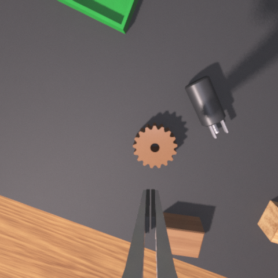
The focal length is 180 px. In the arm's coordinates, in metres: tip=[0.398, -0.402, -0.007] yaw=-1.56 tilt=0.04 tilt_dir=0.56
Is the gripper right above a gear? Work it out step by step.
Gear: pixel (154, 152)
Where the gripper would land: (152, 156)
Offset right in the picture ≈ 0.003 m
Offset up in the picture ≈ 0.005 m
Picture right, in the arm's axes = (cos(yaw), sin(yaw)) = (cos(-1.56), sin(-1.56)) = (0.011, -1.000)
Picture up, in the arm's axes = (-sin(yaw), cos(yaw)) = (1.000, 0.011)
Move = offset right × picture right + offset up × picture up = 0.003 × (0.011, -1.000) + 0.005 × (1.000, 0.011) = (0.005, -0.003) m
Target = tip + move = (0.398, -0.402) + (0.005, -0.003) = (0.403, -0.405) m
Distance to move = √(0.005² + (-0.003)²) = 0.006 m
Lined up (within 0.02 m)? 0.006 < 0.02, so yes
